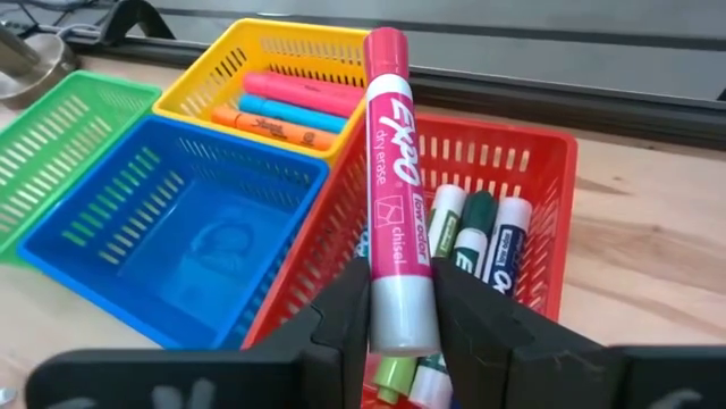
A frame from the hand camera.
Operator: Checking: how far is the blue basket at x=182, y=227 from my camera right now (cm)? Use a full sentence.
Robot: Measured from the camera, the blue basket at x=182, y=227 is 26.3 cm away.
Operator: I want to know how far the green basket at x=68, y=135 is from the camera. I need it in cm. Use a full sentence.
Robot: The image puts the green basket at x=68, y=135 at a depth of 30.8 cm.
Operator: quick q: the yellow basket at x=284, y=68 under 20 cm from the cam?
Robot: no
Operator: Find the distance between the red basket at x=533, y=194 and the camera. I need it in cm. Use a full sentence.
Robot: The distance between the lens and the red basket at x=533, y=194 is 20.3 cm.
